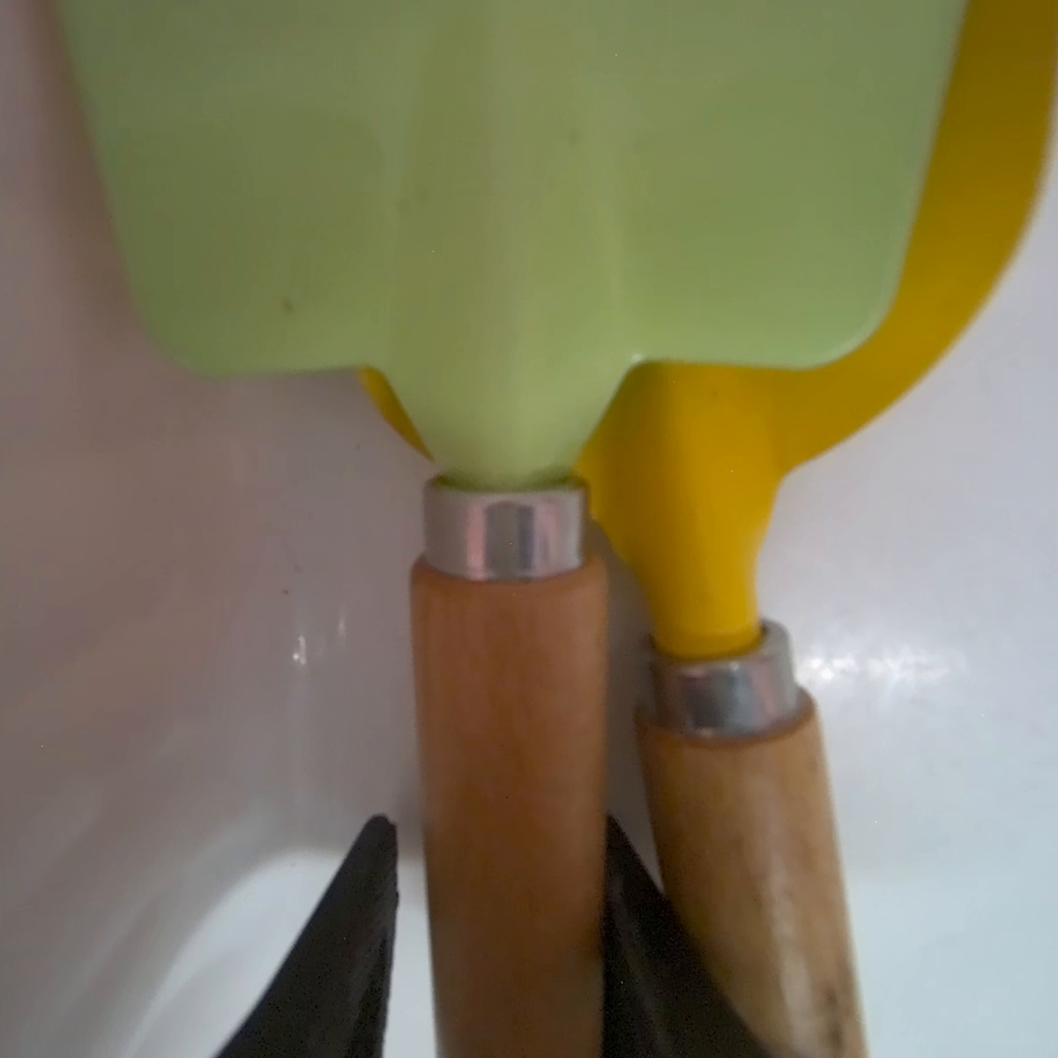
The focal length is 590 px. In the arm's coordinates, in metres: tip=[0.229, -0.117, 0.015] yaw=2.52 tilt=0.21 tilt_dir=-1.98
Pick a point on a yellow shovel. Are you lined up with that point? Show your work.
Yellow shovel: pixel (692, 515)
Spot straight below the gripper: (487, 855)
Offset right in the image ≈ 0.025 m
Offset up in the image ≈ 0.056 m
Image right, in the arm's axes = (cos(yaw), sin(yaw)) = (cos(2.52), sin(2.52)) = (-0.813, 0.582)
Image up, in the arm's axes = (-sin(yaw), cos(yaw)) = (-0.582, -0.813)
Move = offset right * image right + offset up * image up = 0.025 * (-0.813, 0.582) + 0.056 * (-0.582, -0.813) = (-0.053, -0.031) m
Goal = tip + move = (0.229, -0.117) + (-0.053, -0.031) = (0.176, -0.148) m
Distance to move = sqrt((-0.053)^2 + (-0.031)^2) = 0.061 m
Lined up (within 0.02 m)? 0.061 >= 0.02, so no
